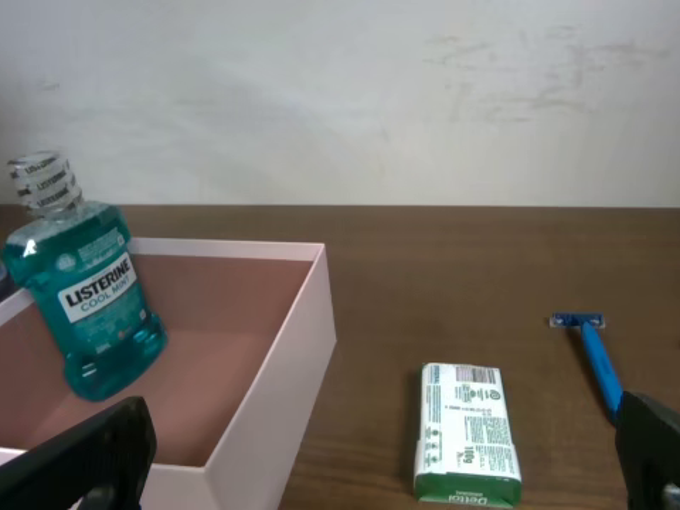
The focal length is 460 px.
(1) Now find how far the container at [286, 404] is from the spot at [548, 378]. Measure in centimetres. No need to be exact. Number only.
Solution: 19
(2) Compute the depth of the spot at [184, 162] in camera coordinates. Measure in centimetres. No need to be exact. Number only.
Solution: 66
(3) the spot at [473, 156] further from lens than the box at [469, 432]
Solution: yes
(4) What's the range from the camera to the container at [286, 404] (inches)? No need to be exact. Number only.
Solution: 11
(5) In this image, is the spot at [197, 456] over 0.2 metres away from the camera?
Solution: yes
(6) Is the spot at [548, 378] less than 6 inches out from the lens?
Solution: no
